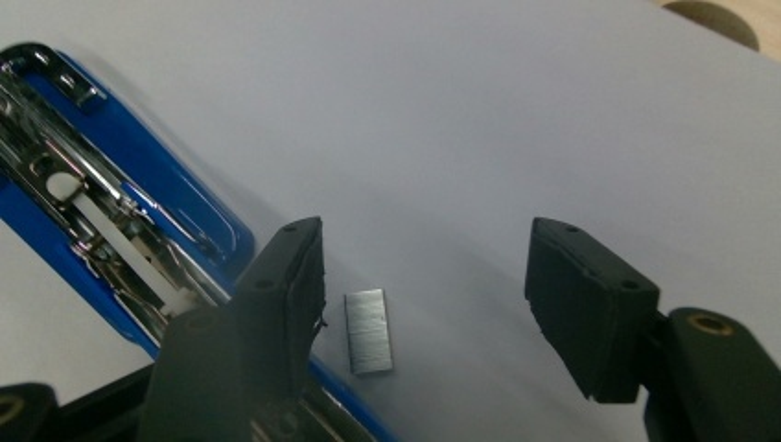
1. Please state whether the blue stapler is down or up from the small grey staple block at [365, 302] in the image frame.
Up
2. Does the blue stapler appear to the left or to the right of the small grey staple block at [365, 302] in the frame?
Left
